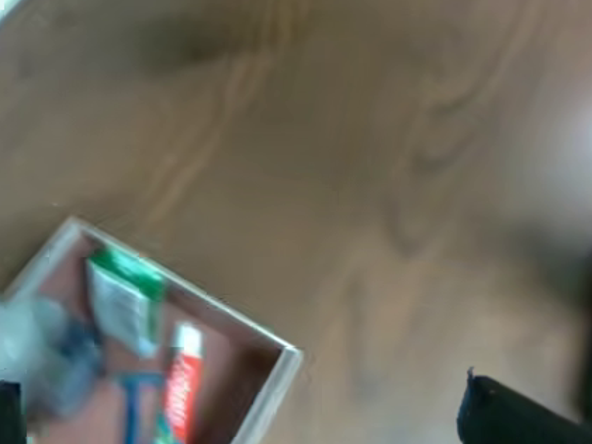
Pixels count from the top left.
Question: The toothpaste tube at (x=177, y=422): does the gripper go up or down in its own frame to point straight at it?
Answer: down

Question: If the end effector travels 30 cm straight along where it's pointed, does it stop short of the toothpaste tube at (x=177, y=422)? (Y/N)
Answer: N

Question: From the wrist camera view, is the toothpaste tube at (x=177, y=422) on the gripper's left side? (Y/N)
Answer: Y

